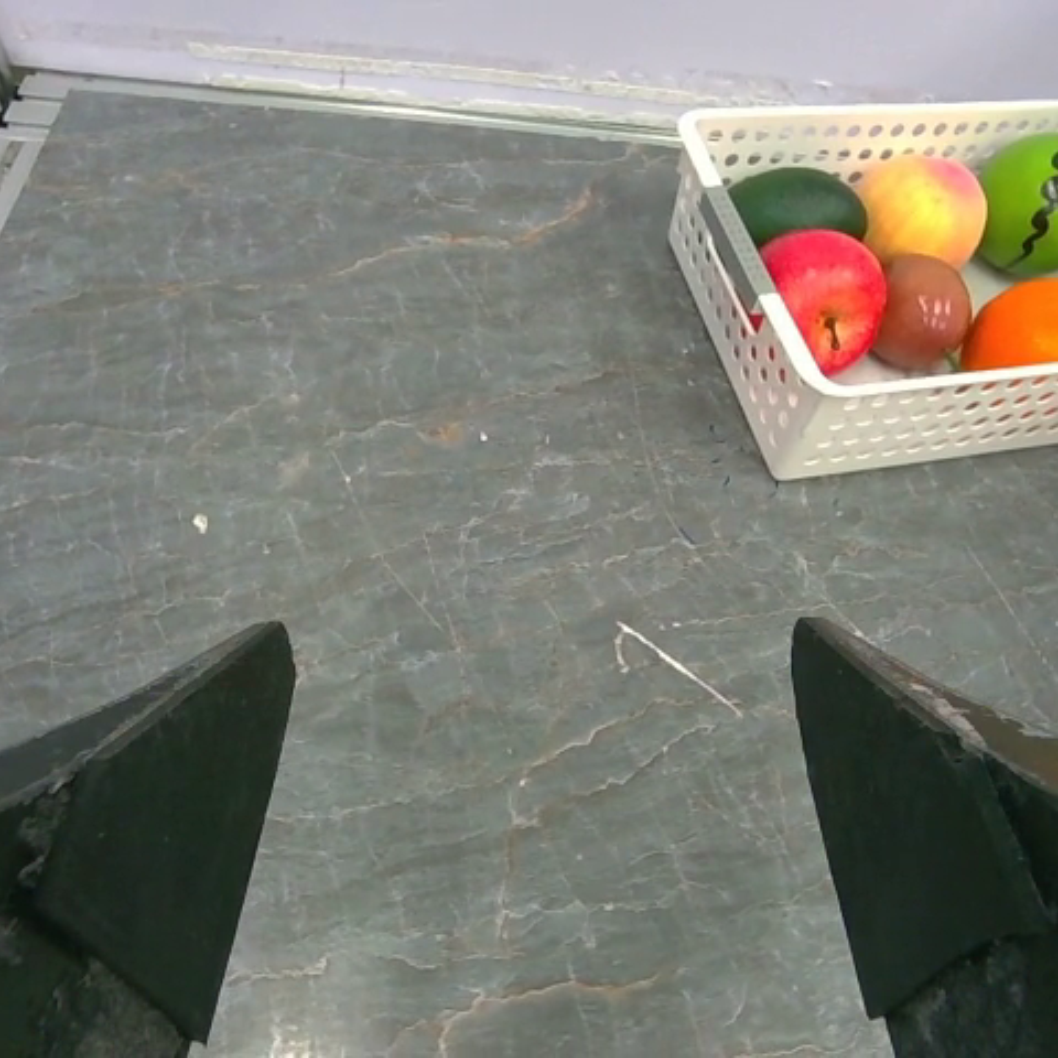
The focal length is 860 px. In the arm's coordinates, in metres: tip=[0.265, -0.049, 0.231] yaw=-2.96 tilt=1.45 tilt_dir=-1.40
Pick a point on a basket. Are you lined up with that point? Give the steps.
Basket: pixel (814, 424)
Where the gripper would land if lowered straight down: (481, 885)
Error right in the picture ≈ 0.146 m
Error up in the picture ≈ 0.193 m
Picture right, in the arm's axes = (cos(yaw), sin(yaw)) = (cos(-2.96), sin(-2.96)) = (-0.984, -0.181)
Picture up, in the arm's axes = (-sin(yaw), cos(yaw)) = (0.181, -0.984)
Move = error right * picture right + error up * picture up = 0.146 * (-0.984, -0.181) + 0.193 * (0.181, -0.984) = (-0.109, -0.216) m
New position = tip + move = (0.265, -0.049) + (-0.109, -0.216) = (0.156, -0.265) m
Length of the move = sqrt((-0.109)^2 + (-0.216)^2) = 0.242 m
Lined up (within 0.02 m)? 0.242 >= 0.02, so no
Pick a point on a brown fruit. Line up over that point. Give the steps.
Brown fruit: pixel (926, 318)
Where the gripper would land if lowered straight down: (481, 885)
Error right in the picture ≈ 0.230 m
Error up in the picture ≈ 0.281 m
Picture right, in the arm's axes = (cos(yaw), sin(yaw)) = (cos(-2.96), sin(-2.96)) = (-0.984, -0.181)
Picture up, in the arm's axes = (-sin(yaw), cos(yaw)) = (0.181, -0.984)
Move = error right * picture right + error up * picture up = 0.230 * (-0.984, -0.181) + 0.281 * (0.181, -0.984) = (-0.175, -0.318) m
New position = tip + move = (0.265, -0.049) + (-0.175, -0.318) = (0.090, -0.367) m
Length of the move = sqrt((-0.175)^2 + (-0.318)^2) = 0.363 m
Lined up to begin with (within 0.02 m)? 0.363 >= 0.02, so no
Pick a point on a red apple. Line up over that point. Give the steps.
Red apple: pixel (829, 281)
Where the gripper would land if lowered straight down: (481, 885)
Error right in the picture ≈ 0.162 m
Error up in the picture ≈ 0.273 m
Picture right, in the arm's axes = (cos(yaw), sin(yaw)) = (cos(-2.96), sin(-2.96)) = (-0.984, -0.181)
Picture up, in the arm's axes = (-sin(yaw), cos(yaw)) = (0.181, -0.984)
Move = error right * picture right + error up * picture up = 0.162 * (-0.984, -0.181) + 0.273 * (0.181, -0.984) = (-0.110, -0.298) m
New position = tip + move = (0.265, -0.049) + (-0.110, -0.298) = (0.155, -0.347) m
Length of the move = sqrt((-0.110)^2 + (-0.298)^2) = 0.318 m
Lined up to begin with (within 0.02 m)? 0.318 >= 0.02, so no
